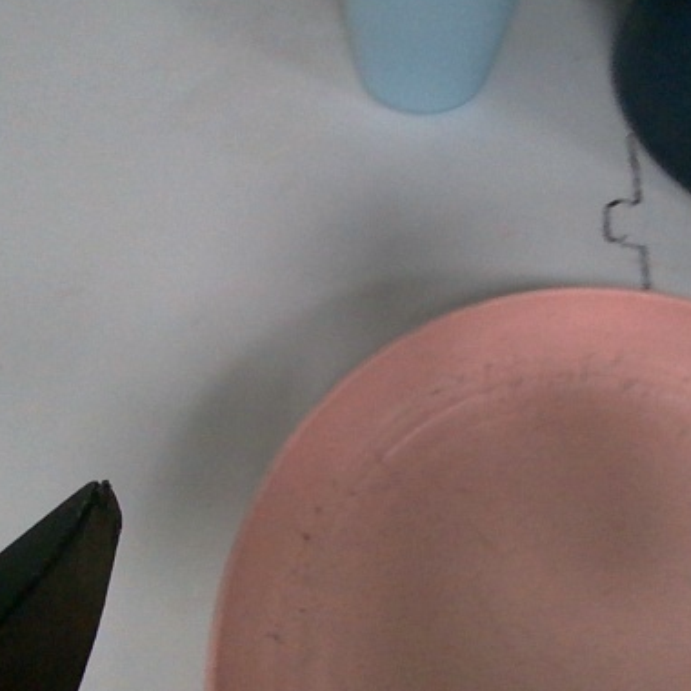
How far does the hand have to reach forward to get level with the pink plate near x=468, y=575? Report lengths in centimetres.
=> It's 7.8 cm.
What side-to-side motion aligns the claw with the pink plate? Report lengths in centimetres.
=> Roughly 3.3 cm right for the pink plate.
Vertical offset of the pink plate w.r.t. gripper axis, end-effector frame. Report lengths in centimetres.
=> 10.5 cm down.
